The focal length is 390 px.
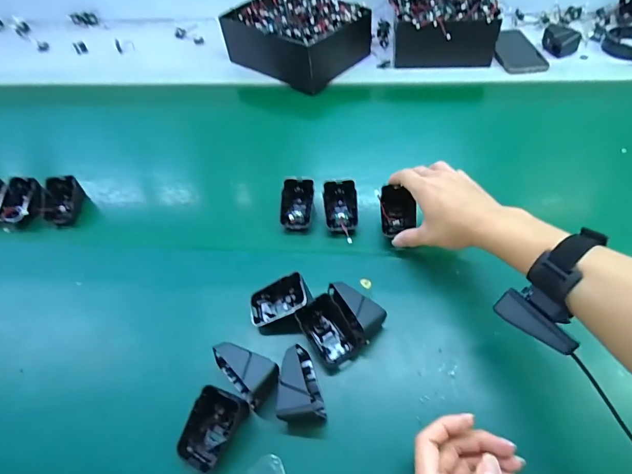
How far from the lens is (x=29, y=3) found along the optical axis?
1.007 m

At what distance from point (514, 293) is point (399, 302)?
13.2 centimetres

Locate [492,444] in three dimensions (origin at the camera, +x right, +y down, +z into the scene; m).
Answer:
(0.145, 0.170, 0.302)

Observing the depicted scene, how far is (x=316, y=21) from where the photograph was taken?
73.5 centimetres

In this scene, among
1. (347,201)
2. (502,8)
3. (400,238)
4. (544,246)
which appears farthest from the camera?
(502,8)

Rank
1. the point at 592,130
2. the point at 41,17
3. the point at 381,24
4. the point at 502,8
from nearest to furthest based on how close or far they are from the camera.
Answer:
the point at 502,8, the point at 381,24, the point at 41,17, the point at 592,130

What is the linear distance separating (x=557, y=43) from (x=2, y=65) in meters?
1.144

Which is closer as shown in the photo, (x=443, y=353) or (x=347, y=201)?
(x=443, y=353)

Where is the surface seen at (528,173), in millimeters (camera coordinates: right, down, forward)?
(753, -223, 1332)

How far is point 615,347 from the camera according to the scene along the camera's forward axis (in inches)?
10.63

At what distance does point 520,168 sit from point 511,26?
63.9 cm

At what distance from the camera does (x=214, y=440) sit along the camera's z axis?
36.8cm

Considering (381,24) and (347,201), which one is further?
(381,24)

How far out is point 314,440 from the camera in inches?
14.11

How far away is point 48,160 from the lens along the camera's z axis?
131.5 centimetres

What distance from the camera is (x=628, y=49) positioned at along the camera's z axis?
71.3 cm

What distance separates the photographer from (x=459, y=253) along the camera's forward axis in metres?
0.471

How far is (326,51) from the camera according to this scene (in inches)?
27.19

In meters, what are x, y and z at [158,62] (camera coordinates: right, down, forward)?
(-0.348, -0.386, 0.895)

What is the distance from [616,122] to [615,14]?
0.341 m

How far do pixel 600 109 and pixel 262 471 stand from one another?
4.050 feet

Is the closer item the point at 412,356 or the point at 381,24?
the point at 412,356

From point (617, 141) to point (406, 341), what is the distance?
1.082m
